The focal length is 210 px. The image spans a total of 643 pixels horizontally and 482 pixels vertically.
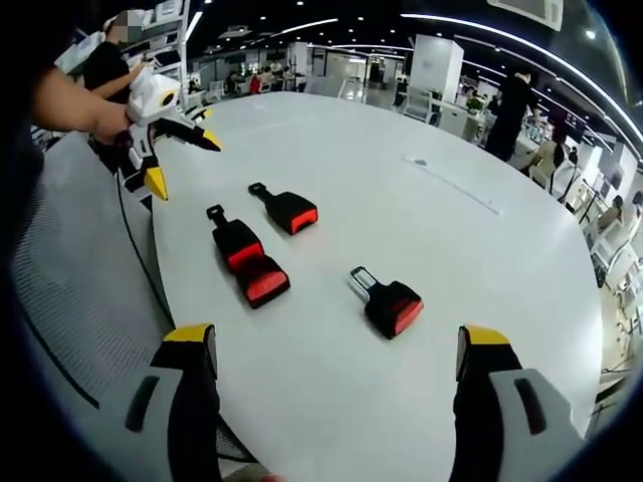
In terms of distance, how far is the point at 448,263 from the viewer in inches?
10.81

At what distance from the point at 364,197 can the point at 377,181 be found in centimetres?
7.3

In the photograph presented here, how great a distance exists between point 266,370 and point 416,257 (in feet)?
0.768

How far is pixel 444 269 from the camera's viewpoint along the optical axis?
26.6cm

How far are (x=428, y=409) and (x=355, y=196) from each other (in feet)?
1.118

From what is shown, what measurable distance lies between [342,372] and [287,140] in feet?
1.843

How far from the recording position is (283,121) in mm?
681

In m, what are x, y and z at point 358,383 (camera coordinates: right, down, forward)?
(0.027, 0.131, 0.162)

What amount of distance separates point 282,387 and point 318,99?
1.306m

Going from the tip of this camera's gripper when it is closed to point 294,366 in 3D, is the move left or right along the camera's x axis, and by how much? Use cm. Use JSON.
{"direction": "left", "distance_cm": 3.5}

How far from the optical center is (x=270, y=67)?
336.8 centimetres

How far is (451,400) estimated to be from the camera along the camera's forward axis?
0.141 meters

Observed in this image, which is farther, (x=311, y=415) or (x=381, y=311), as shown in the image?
(x=381, y=311)

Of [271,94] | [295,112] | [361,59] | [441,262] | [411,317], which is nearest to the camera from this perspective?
[411,317]

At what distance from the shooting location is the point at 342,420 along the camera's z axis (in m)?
0.135

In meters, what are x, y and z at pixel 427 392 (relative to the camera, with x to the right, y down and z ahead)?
(0.097, 0.149, 0.152)

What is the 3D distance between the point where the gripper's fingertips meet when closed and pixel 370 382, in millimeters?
87

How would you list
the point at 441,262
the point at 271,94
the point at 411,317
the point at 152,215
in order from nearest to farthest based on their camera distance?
the point at 411,317
the point at 441,262
the point at 152,215
the point at 271,94

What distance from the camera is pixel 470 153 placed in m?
0.698

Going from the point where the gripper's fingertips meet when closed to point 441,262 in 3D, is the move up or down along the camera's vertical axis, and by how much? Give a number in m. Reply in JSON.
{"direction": "up", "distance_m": 0.029}

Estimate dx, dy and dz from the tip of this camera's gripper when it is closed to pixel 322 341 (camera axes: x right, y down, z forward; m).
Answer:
(-0.010, 0.038, 0.066)

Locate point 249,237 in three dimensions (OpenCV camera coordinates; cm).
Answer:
(-9.5, -0.3, 24.6)

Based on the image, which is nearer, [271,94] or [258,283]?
[258,283]

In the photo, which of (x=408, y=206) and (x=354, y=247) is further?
(x=408, y=206)

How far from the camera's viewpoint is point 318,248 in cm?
28.0

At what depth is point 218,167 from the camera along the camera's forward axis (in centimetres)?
43.6

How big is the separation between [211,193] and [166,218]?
0.337 ft
